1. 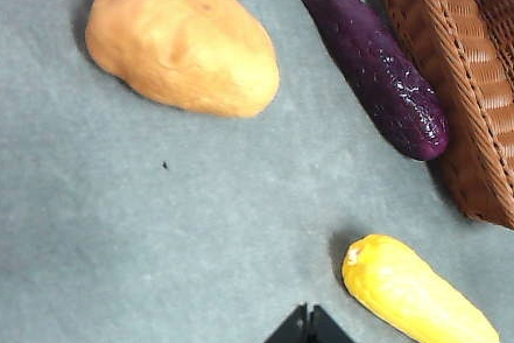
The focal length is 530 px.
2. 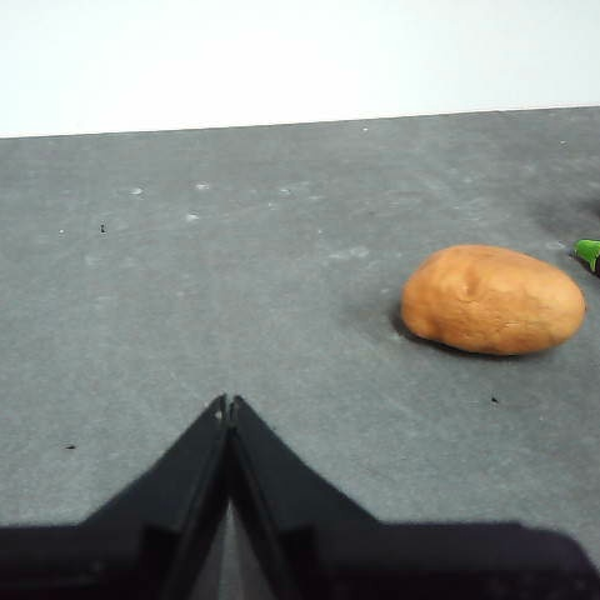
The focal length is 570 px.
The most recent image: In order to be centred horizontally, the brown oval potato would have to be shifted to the left.
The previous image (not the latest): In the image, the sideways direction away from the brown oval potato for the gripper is right.
